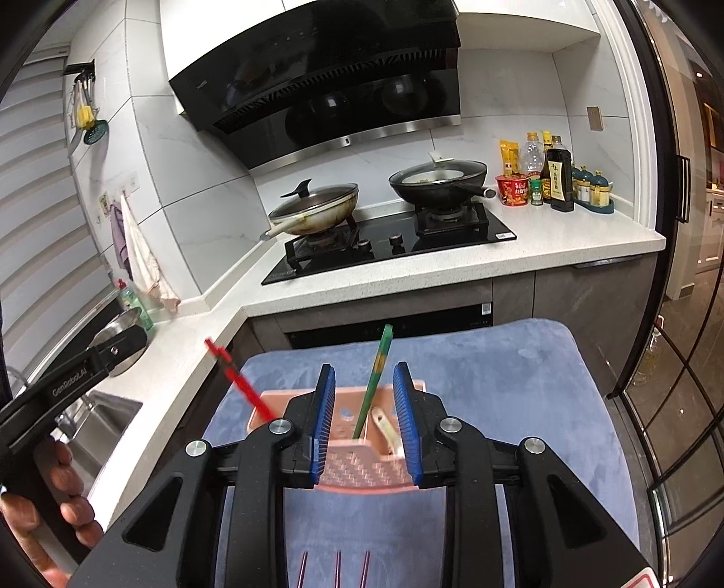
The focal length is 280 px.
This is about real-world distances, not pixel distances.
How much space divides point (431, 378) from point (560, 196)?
0.799 meters

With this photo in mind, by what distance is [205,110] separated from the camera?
0.654 m

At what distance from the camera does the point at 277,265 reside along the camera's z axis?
93.2cm

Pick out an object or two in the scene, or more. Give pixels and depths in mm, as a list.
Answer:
- blue-grey mat (519, 383): 375 mm
- white spoon (385, 430): 289 mm
- pink slotted basket (363, 471): 263 mm

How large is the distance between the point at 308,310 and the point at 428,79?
0.853 meters

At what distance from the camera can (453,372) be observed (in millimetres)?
438

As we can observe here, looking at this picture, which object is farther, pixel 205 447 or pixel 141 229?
pixel 141 229

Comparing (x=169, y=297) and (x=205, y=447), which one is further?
(x=169, y=297)

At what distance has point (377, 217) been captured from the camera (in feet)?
3.711

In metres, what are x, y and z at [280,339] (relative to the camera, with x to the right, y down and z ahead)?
(-0.251, 0.106, 0.816)

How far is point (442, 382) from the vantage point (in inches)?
16.83

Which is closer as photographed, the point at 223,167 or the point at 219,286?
the point at 219,286

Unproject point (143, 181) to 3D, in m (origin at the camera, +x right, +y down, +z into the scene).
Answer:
(-0.644, -0.359, 0.572)

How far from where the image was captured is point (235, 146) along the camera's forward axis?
0.901m

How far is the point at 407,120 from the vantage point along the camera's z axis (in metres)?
0.862

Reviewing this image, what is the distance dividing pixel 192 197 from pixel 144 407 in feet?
2.139

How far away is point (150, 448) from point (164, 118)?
92.9cm

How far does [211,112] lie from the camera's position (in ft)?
2.194
